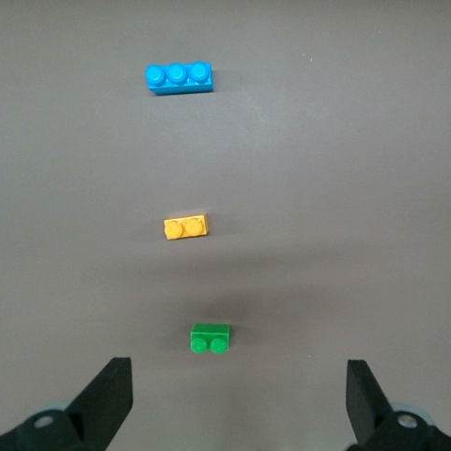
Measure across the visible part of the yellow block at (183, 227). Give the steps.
Real size ≈ 6.6 cm
Opposite edges: (164, 230), (207, 224)
Size in pixels = √((207 - 164)² + (230 - 224)²) = 43 px
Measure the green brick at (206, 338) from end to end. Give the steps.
Real size ≈ 6.1 cm
Opposite edges: (191, 338), (228, 338)
Size in pixels = 228 - 191 = 37 px
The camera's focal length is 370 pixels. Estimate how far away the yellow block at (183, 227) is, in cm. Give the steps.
Distance = focal length · real size / size in pixels = 370 · 6.6 / 43 = 56.8 cm
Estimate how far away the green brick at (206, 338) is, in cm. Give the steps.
Distance = focal length · real size / size in pixels = 370 · 6.1 / 37 = 61.0 cm
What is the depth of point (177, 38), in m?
0.560
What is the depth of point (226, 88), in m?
0.576
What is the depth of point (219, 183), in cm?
60.0
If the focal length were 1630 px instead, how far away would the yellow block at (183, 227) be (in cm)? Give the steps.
Distance = focal length · real size / size in pixels = 1630 · 6.6 / 43 = 250.2 cm
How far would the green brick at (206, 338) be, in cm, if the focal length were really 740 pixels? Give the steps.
Distance = focal length · real size / size in pixels = 740 · 6.1 / 37 = 122.0 cm
